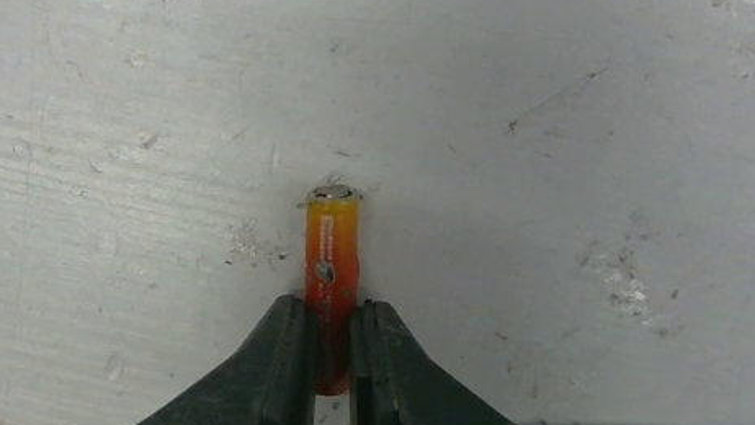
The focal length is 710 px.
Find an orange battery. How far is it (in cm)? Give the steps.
Position in the image: (334, 201)
Edges: (333, 185), (333, 394)
Span in pixels = 394 - 185 = 209 px
True span ≈ 4.3 cm
Depth = focal length · true span / span in pixels = 710 · 4.3 / 209 = 14.6 cm
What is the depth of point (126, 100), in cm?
13.7
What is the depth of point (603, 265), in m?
0.148
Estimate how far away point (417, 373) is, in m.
0.100
